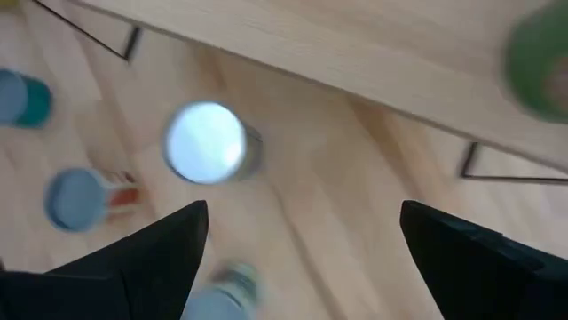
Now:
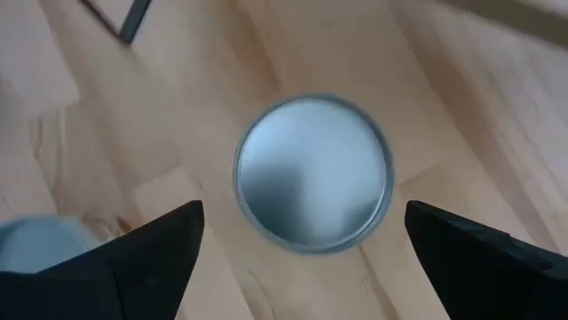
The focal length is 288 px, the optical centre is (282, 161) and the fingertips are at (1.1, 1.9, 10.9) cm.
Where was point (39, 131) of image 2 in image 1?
[78, 116]
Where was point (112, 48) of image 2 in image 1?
[119, 65]
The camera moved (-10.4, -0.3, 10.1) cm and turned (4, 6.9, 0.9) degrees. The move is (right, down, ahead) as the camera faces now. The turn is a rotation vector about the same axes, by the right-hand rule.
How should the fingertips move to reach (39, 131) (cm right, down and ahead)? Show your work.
Same point in image 1: (78, 116)
Lens distortion: small
Without the rotation = (78, 116) rotated by (-4, -6.9, -0.9) degrees = (22, 137)
Parallax in x = 22 − 39 = -17 px
Pixels from centre = 22 − 282 = -260 px
Depth = (focal length × move right − pixels from centre × move ahead) / parallax = (288 × (-10.4) − (-260) × 10.1) / (-17) = (-2995.2 − (-2626)) / (-17) = -369.2 / (-17) = 21.7 cm
Right of the camera ≈ -18.5 cm
Down from the camera ≈ -2.3 cm
Offset = (right, down, depth) − fingertips = (-18.5, -2.3, 21.7) − (1.1, 1.9, 10.9) = (-19.6, -4.2, 10.8) cm
Between the fingers? no
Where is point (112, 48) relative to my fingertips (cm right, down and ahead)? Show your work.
Same point in image 1: (119, 65)
Lens distortion: small
Without the rotation = (119, 65) rotated by (-4, -6.9, -0.9) degrees = (72, 83)
Parallax in x = 72 − 112 = -40 px
Pixels from centre = 72 − 282 = -210 px
Depth = (focal length × move right − pixels from centre × move ahead) / parallax = (288 × (-10.4) − (-210) × 10.1) / (-40) = (-2995.2 − (-2121)) / (-40) = -874.2 / (-40) = 21.9 cm
Right of the camera = (x − centre x) × depth / focal length = (112 − 282) × 21.9 / 288 = -12.9 cm
Down from the camera = (y − centre y) × depth / focal length = (48 − 161) × 21.9 / 288 = -8.6 cm
Offset = (right, down, depth) − fingertips = (-12.9, -8.6, 21.9) − (1.1, 1.9, 10.9) = (-14.0, -10.5, 11.0) cm
Between the fingers? no
